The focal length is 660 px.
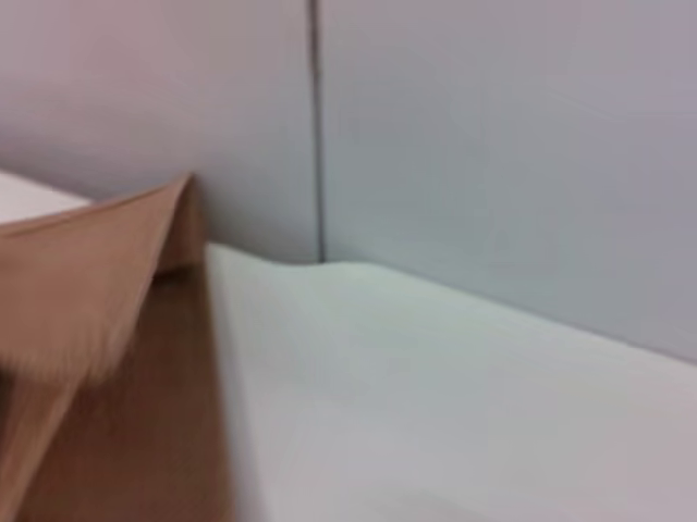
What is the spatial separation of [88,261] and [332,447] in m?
0.191

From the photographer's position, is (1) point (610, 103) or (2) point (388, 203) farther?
(2) point (388, 203)

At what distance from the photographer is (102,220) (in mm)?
424

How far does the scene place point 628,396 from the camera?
33.2cm

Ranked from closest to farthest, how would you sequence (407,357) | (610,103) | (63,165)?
(610,103), (407,357), (63,165)

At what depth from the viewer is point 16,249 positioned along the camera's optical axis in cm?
40.2

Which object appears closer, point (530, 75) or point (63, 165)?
point (530, 75)

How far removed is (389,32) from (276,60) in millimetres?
65

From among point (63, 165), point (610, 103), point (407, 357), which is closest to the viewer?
point (610, 103)

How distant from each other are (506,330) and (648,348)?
74 millimetres

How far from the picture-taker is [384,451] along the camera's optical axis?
1.010 feet

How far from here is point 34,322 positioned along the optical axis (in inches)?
14.13

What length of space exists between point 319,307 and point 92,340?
0.123 metres

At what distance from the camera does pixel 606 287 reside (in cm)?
34.1

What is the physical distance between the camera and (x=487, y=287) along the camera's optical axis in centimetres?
37.5

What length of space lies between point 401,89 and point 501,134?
0.171 feet

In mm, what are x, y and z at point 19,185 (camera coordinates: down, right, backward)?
(-53, -233, -460)

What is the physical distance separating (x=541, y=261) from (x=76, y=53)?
0.296 metres

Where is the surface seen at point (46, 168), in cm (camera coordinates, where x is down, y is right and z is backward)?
(-6.9, -22.5, -48.5)

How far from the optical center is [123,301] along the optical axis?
373mm

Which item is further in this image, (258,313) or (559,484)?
(258,313)

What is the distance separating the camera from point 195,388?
0.335 meters

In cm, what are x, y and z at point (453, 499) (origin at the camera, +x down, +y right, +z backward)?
(10.4, 4.3, -29.1)
